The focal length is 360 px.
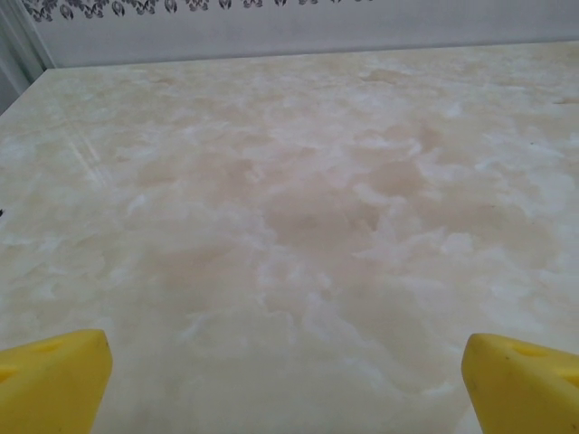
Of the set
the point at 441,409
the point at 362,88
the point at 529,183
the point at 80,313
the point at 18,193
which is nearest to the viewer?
the point at 441,409

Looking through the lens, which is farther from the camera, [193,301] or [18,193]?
[18,193]

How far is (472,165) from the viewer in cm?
24.6

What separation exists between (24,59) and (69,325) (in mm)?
344

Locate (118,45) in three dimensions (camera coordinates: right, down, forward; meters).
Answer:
(-0.181, -0.191, 0.385)

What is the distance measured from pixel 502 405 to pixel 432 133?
0.757ft

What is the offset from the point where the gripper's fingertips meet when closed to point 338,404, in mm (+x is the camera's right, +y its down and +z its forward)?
(23, 45, 59)

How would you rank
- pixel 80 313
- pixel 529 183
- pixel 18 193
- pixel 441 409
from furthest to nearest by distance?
pixel 18 193 → pixel 529 183 → pixel 80 313 → pixel 441 409

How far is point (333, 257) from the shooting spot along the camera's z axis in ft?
0.667

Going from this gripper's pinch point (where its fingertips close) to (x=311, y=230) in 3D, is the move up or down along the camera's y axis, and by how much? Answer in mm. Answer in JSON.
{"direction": "up", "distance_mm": 28}

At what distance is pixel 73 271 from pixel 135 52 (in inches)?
11.23

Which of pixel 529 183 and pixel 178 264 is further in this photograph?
pixel 529 183

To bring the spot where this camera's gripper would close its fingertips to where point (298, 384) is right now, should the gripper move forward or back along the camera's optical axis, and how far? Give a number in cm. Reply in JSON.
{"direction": "forward", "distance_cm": 6.5}

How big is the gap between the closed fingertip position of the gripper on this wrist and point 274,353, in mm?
81

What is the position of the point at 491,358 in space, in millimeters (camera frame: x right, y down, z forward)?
(49, 32, 82)

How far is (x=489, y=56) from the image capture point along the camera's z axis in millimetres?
350

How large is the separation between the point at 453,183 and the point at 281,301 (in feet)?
0.461

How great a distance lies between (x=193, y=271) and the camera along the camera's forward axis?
0.666 ft

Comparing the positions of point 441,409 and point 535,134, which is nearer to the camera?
point 441,409

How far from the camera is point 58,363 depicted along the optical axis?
0.075 metres

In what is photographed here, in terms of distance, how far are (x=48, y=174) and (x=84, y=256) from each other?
100 mm

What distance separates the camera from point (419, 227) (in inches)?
8.39

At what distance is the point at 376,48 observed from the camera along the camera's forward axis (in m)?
0.385

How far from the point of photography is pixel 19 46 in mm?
371

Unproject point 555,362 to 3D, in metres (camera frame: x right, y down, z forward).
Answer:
(0.057, 0.030, 0.074)

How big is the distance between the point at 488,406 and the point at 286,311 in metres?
0.110

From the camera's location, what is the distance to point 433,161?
0.824 ft
